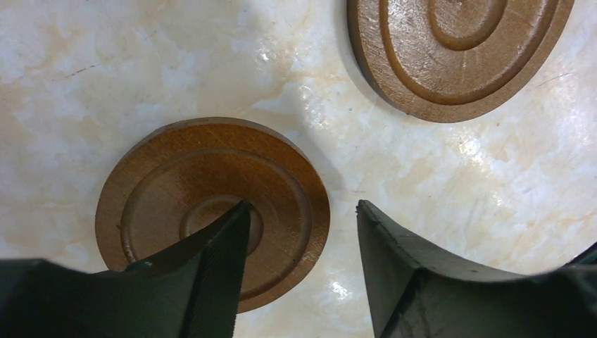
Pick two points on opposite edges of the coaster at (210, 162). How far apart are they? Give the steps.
Real size ≈ 10.7 cm
Edges: (111, 172), (324, 243)
Apparent size = √((324 − 111)² + (243 − 172)²) = 225 px
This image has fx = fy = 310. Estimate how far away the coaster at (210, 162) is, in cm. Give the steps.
Depth = focal length × real size / apparent size = 310 × 10.7 / 225 = 14.7 cm
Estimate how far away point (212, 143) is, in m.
0.132
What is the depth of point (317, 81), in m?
0.140
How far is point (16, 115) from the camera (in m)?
0.118
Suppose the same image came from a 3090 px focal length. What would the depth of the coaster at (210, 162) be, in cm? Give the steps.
Depth = focal length × real size / apparent size = 3090 × 10.7 / 225 = 146.9 cm
